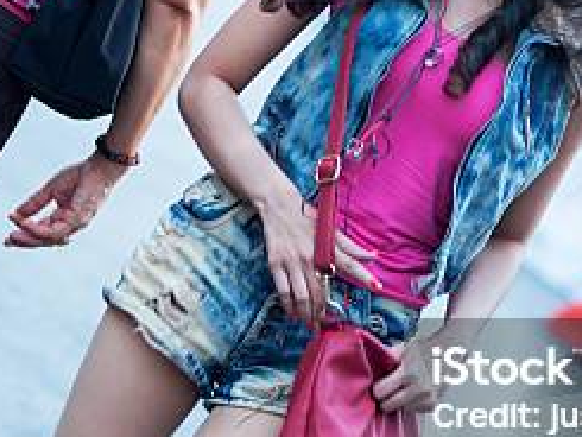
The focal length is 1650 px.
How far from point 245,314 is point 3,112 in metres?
0.54

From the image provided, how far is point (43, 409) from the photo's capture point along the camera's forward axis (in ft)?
17.2

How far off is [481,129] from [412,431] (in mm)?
506

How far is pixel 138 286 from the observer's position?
2755 millimetres

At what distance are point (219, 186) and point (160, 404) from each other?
0.38 metres

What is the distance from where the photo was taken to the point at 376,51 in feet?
8.89

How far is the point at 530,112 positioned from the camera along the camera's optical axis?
274 centimetres

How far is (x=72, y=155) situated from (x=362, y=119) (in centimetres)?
555

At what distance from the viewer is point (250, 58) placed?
284 centimetres

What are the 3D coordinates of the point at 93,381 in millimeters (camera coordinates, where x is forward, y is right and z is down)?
(2769, -332, 274)

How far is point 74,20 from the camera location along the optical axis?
271 cm

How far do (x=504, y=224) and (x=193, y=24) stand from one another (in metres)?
0.66

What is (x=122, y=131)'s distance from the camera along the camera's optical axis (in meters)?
3.04

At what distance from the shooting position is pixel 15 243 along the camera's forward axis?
10.7 feet

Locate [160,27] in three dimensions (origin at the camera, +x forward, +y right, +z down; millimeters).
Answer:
(2925, -232, -340)

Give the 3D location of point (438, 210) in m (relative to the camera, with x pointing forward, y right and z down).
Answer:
(2.71, 0.24, -0.01)

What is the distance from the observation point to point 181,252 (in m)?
2.77

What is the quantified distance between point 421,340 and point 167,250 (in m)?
0.45
